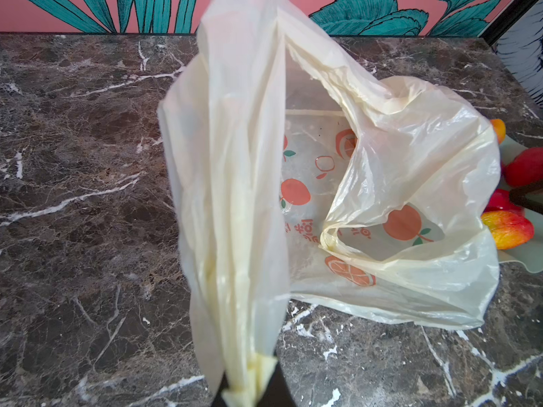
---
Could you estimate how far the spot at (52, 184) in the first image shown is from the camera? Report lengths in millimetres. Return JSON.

{"estimate_mm": 272}

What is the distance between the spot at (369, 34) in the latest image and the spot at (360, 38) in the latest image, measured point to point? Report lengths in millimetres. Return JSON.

{"estimate_mm": 77}

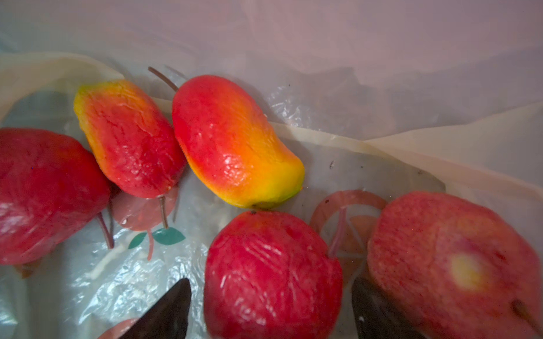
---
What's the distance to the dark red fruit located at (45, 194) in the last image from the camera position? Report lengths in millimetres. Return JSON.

{"estimate_mm": 89}

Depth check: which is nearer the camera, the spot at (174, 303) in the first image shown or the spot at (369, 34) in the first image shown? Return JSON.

{"estimate": "spot at (174, 303) in the first image shown"}

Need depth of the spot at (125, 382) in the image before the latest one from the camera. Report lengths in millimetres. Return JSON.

{"estimate_mm": 220}

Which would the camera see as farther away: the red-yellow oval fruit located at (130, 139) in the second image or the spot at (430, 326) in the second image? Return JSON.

{"estimate": "red-yellow oval fruit located at (130, 139) in the second image"}

